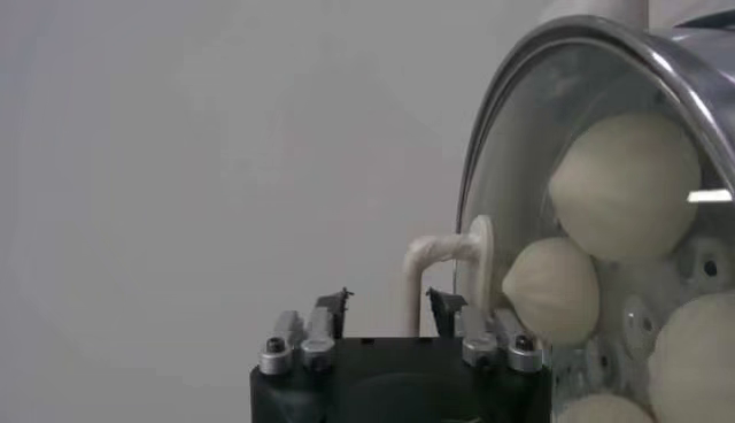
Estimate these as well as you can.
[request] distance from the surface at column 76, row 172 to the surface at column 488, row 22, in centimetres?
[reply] roughly 60.6 centimetres
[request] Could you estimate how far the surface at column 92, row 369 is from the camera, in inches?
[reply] roughly 20.3 inches
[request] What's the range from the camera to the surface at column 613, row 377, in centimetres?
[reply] roughly 22.2 centimetres
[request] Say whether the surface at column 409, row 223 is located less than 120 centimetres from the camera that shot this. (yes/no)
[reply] yes
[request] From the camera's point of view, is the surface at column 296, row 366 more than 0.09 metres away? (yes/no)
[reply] yes
